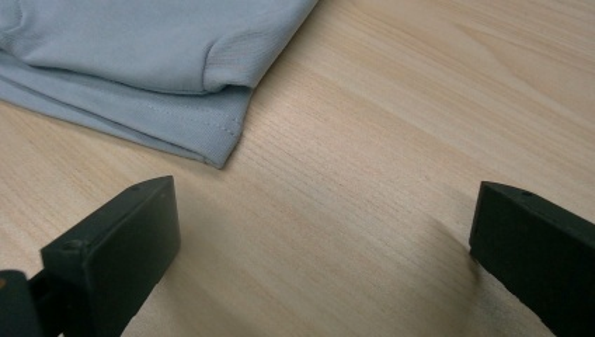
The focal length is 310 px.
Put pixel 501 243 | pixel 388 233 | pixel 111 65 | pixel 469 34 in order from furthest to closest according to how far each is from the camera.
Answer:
1. pixel 469 34
2. pixel 111 65
3. pixel 388 233
4. pixel 501 243

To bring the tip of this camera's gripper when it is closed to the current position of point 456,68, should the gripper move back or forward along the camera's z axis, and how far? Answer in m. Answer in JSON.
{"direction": "forward", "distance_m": 0.024}

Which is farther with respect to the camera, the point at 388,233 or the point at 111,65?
the point at 111,65

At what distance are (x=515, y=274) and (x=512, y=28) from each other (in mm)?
136

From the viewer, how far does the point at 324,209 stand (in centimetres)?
10.3

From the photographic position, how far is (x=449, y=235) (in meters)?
0.100

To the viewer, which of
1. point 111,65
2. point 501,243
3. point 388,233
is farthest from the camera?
point 111,65

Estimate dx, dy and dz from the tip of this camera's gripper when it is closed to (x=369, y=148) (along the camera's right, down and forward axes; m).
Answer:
(0.019, -0.014, 0.003)

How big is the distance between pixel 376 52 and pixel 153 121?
101 mm

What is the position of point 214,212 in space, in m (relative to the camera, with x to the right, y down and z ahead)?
(-0.028, 0.015, 0.102)

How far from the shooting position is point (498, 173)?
11.2cm

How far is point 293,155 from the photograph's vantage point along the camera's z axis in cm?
11.3

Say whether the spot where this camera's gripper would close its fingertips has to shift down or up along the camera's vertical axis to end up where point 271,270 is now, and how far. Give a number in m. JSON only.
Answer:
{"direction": "down", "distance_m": 0.025}

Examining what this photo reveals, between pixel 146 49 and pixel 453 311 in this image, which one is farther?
pixel 146 49

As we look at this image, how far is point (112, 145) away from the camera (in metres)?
0.112

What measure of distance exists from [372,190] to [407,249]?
0.022 meters

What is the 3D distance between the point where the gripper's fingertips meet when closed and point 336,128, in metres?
0.024

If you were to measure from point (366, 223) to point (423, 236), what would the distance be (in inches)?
0.74

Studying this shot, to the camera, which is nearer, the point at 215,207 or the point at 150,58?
the point at 215,207

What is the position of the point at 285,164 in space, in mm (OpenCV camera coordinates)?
(-4, -1, 111)

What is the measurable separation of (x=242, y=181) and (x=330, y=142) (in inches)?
1.42

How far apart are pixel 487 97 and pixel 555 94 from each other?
0.101 feet

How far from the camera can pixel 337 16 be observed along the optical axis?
15.0 cm

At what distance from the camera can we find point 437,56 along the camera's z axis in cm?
14.0

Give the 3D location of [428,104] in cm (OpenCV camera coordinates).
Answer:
(5.5, -2.6, 12.6)

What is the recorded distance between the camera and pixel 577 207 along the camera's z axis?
0.351 ft

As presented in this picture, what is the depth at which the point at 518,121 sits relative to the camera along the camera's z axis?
124 millimetres
